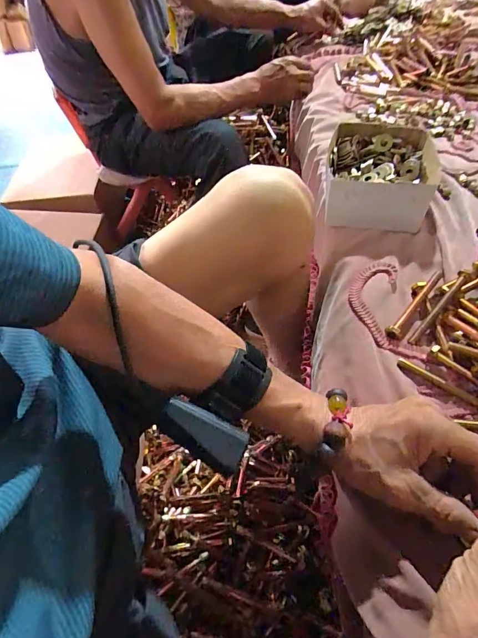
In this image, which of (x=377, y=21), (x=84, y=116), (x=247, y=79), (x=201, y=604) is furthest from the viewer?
(x=377, y=21)

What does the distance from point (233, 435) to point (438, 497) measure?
0.155 metres

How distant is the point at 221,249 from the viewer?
40.1cm

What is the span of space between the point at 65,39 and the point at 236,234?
2.407 ft

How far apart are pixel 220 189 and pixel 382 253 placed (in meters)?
0.242

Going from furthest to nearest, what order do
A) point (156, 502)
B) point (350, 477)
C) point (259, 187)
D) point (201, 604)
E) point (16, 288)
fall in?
point (156, 502) → point (201, 604) → point (259, 187) → point (350, 477) → point (16, 288)

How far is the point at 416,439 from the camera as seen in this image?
0.912 feet

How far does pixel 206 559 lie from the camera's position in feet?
1.814

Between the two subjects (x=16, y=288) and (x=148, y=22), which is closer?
(x=16, y=288)

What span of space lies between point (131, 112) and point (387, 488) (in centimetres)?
89.5

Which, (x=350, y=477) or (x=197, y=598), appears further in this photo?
(x=197, y=598)

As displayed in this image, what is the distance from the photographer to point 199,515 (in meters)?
0.587

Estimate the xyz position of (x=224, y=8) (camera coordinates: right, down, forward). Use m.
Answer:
(-0.039, -0.858, 1.035)

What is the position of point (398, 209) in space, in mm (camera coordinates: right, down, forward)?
(206, -141, 482)

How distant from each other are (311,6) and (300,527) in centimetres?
123.7

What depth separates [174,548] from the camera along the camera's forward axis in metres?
0.556

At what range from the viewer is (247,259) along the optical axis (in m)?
0.402

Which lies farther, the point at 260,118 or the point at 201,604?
the point at 260,118

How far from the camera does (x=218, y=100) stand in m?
0.819

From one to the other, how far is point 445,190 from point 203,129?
515 millimetres

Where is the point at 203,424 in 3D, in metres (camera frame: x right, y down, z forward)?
(-0.027, 0.079, 0.282)

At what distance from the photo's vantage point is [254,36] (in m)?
1.122

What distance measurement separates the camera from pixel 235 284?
0.420 metres
